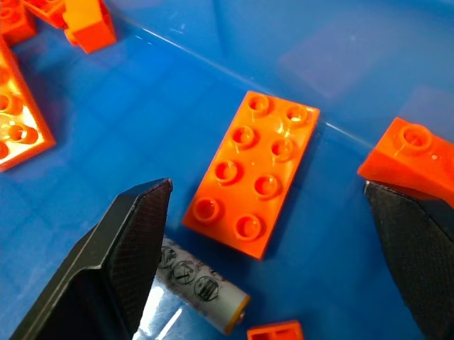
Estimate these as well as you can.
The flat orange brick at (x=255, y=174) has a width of 30 millimetres.
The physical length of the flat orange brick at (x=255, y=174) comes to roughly 61 millimetres.
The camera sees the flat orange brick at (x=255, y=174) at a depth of 103 millimetres.
